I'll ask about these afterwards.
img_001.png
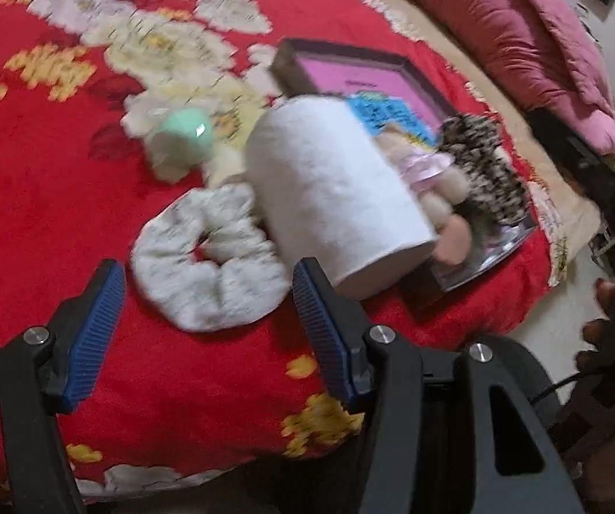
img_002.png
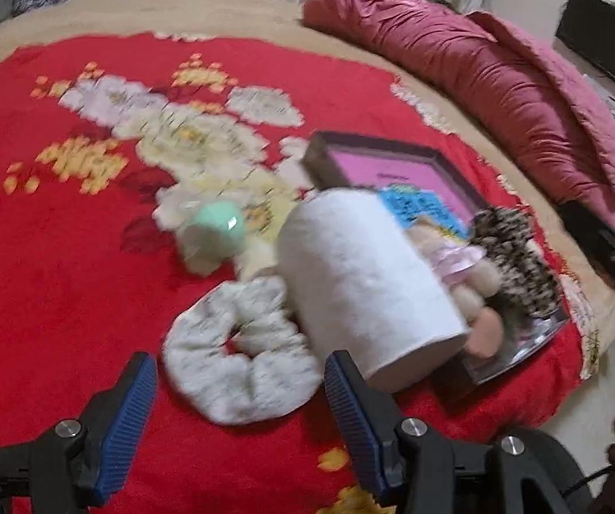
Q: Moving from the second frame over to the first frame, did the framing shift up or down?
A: Down
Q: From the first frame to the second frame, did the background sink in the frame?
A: Yes
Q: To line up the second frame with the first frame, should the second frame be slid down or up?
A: Up
